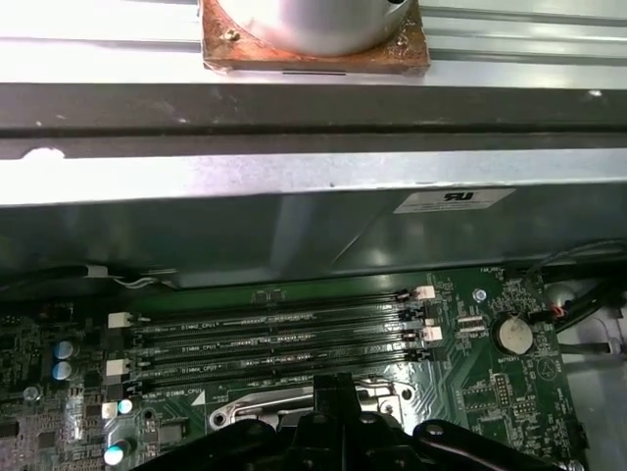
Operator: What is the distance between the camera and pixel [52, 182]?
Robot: 0.054 meters
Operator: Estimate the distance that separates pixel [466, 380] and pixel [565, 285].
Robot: 0.102 meters
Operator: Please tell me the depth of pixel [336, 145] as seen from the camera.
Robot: 0.062 meters
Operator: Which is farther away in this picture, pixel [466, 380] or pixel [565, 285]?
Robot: pixel [565, 285]
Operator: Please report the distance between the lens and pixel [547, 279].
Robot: 0.248 meters
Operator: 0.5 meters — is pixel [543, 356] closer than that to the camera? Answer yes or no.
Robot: yes
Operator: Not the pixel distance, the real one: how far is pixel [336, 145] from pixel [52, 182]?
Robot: 0.042 meters
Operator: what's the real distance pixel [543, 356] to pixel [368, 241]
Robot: 0.147 meters
